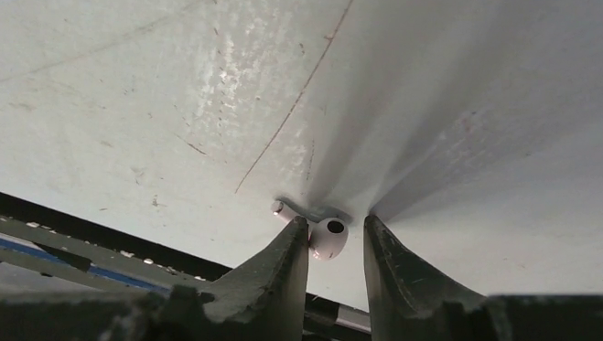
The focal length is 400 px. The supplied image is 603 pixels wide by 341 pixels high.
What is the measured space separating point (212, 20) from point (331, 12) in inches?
1.06

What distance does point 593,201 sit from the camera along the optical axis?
0.350 ft

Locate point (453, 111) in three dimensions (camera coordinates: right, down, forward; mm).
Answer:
(37, -14, 93)

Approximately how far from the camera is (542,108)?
0.278 feet

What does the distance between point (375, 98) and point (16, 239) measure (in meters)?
0.288

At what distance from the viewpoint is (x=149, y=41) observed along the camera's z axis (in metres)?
0.098

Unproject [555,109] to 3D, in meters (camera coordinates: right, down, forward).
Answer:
(0.057, -0.014, 0.084)

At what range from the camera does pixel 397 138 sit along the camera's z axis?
0.346 ft

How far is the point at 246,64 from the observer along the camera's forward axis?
0.097 metres

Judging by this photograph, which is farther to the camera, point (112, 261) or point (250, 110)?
point (112, 261)

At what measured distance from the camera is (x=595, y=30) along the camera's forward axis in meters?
0.067

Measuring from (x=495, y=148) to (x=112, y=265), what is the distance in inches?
10.44

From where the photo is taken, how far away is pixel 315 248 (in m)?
0.152

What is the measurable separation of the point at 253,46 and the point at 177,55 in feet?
0.069

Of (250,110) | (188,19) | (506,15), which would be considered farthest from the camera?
(250,110)

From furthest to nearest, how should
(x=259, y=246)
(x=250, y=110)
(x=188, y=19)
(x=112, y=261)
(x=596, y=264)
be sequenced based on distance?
1. (x=112, y=261)
2. (x=259, y=246)
3. (x=596, y=264)
4. (x=250, y=110)
5. (x=188, y=19)

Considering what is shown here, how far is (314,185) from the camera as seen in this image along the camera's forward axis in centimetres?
13.6

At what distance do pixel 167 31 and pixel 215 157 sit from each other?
0.050 m

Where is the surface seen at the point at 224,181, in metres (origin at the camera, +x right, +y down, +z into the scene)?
(-0.028, 0.004, 0.148)

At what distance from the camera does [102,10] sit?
0.094 meters

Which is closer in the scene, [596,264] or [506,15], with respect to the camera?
[506,15]

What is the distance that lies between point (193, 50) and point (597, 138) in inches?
3.90

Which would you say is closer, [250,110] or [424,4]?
[424,4]
